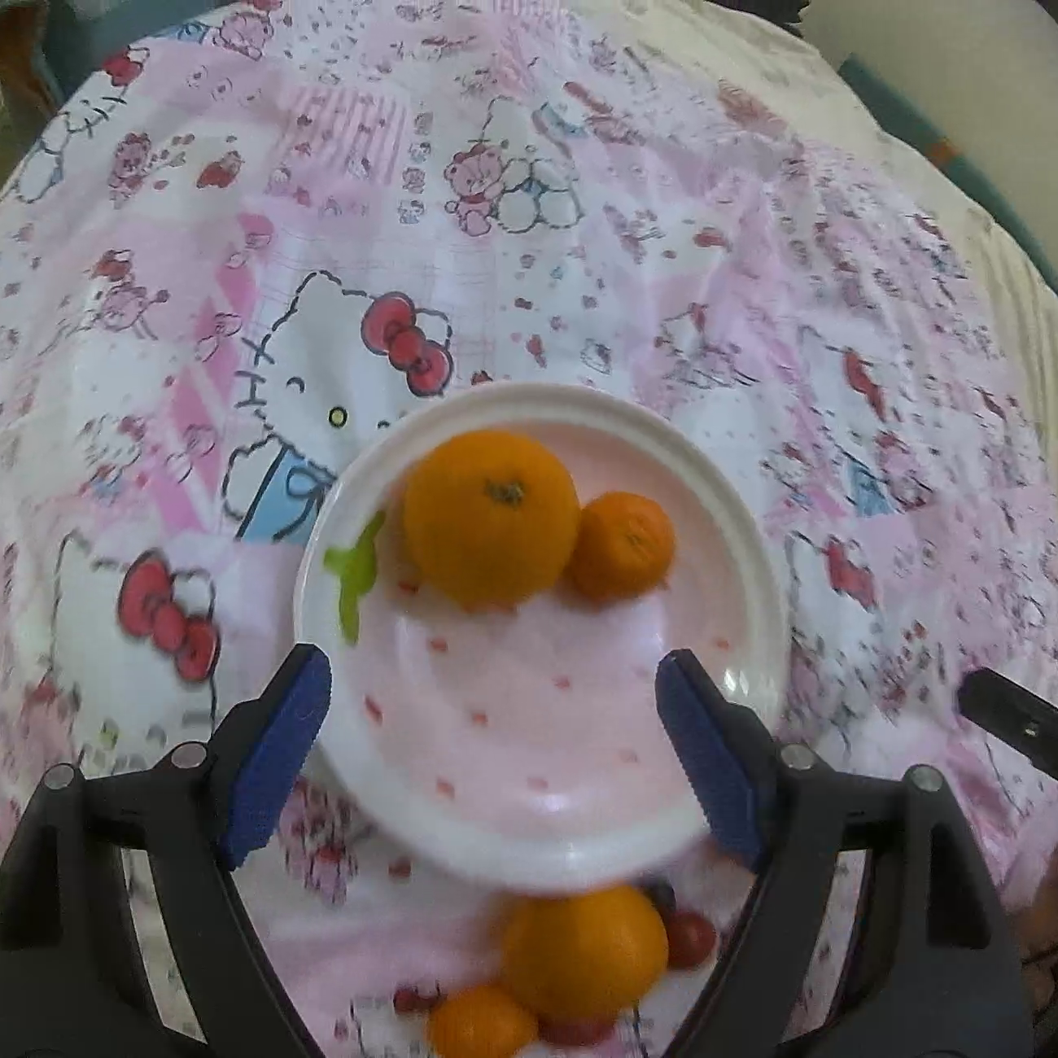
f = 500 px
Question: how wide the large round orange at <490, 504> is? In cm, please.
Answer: 6.0 cm

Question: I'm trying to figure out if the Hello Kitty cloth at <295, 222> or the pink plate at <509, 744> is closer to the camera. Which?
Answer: the pink plate

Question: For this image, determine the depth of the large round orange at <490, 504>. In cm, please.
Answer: 15.7 cm

